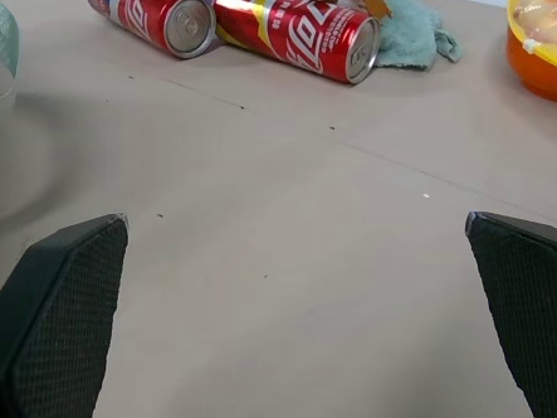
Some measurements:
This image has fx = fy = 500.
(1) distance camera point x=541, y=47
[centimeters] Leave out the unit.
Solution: 31.9
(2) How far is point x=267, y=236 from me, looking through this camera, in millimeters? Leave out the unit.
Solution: 257
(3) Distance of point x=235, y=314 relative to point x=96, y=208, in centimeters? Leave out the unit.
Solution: 10.4
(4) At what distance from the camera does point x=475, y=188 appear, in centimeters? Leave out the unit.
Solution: 30.1
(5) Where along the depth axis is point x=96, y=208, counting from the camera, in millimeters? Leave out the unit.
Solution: 265
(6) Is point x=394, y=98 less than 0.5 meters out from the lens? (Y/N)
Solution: Y
